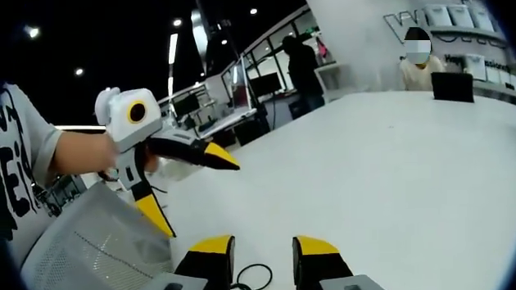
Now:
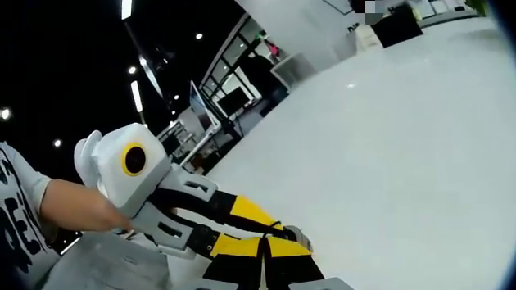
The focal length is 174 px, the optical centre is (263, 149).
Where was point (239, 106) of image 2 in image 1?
[269, 91]
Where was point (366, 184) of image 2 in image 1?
[398, 247]
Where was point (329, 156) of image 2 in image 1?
[371, 202]
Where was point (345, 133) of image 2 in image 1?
[389, 184]
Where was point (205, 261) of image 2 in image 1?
hidden
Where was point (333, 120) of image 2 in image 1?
[379, 163]
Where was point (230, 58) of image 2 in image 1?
[275, 41]
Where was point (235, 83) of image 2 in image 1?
[273, 67]
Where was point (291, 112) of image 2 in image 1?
[331, 127]
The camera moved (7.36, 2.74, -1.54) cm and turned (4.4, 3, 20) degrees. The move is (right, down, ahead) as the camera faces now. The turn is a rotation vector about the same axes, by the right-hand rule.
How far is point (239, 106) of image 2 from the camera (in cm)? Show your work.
Same point in image 1: (269, 91)
Lens distortion: small
Corrected for the turn = (269, 91) rotated by (-4.4, -3, -20) degrees = (243, 108)
Shift in x = 243 - 239 = 4 px, too small to triangulate
Depth by eye ≈ 265.4 cm
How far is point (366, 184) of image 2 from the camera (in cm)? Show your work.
Same point in image 1: (398, 247)
Lens distortion: too large to triangulate
Depth by eye ≈ 14.2 cm
